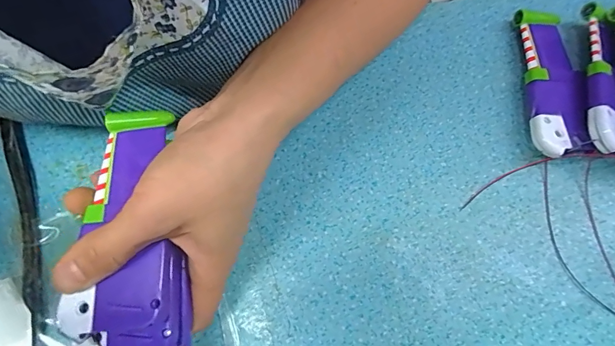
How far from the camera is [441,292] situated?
244mm

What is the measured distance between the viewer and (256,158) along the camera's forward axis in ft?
0.615

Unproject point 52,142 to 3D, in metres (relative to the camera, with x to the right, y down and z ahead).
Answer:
(-0.194, -0.024, 0.292)

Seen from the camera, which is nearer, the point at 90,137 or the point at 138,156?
the point at 138,156

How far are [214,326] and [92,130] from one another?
0.573 feet

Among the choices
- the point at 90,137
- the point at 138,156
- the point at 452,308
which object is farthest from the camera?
the point at 90,137

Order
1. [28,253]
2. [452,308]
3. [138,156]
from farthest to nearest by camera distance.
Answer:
[28,253], [452,308], [138,156]

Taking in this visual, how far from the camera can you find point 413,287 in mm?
246

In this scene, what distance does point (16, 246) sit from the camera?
26.9cm

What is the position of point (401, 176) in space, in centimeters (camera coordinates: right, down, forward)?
(6.8, 0.3, 26.9)

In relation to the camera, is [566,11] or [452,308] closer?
[452,308]

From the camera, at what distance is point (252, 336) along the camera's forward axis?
0.244 meters

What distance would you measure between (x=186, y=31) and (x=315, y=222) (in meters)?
0.145

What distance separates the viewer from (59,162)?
287 millimetres

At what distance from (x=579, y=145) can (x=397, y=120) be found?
12.1 cm

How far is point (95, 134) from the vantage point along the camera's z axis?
11.53 inches

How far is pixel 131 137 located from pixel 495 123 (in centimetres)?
24.9

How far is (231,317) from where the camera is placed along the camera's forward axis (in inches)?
9.75

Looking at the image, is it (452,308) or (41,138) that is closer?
(452,308)

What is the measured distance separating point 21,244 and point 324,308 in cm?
21.4

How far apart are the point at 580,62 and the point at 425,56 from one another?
0.370 ft

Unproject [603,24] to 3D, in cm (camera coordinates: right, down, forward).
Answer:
(22.5, -11.3, 27.6)

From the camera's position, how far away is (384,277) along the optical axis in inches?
9.80
